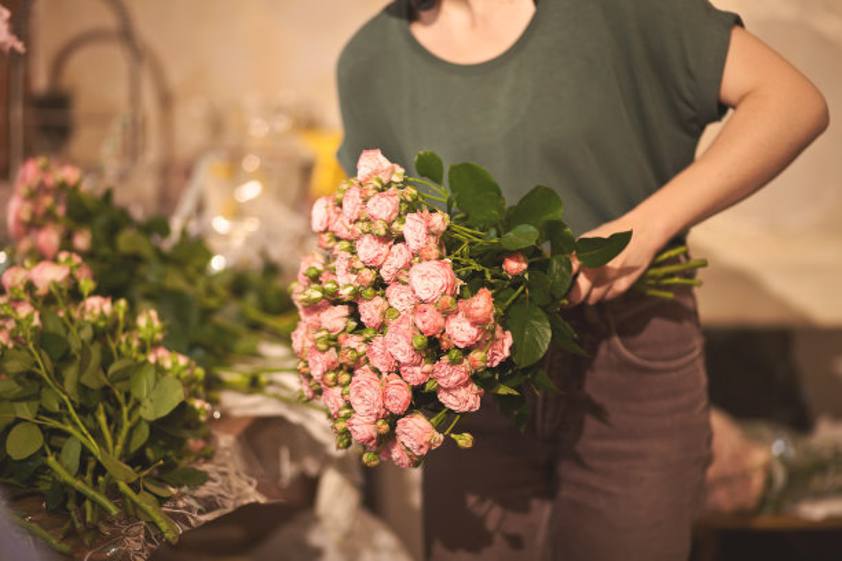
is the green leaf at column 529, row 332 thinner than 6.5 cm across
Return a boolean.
True
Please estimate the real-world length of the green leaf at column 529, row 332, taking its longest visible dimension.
5.9 cm
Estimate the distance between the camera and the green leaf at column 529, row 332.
96.8 cm
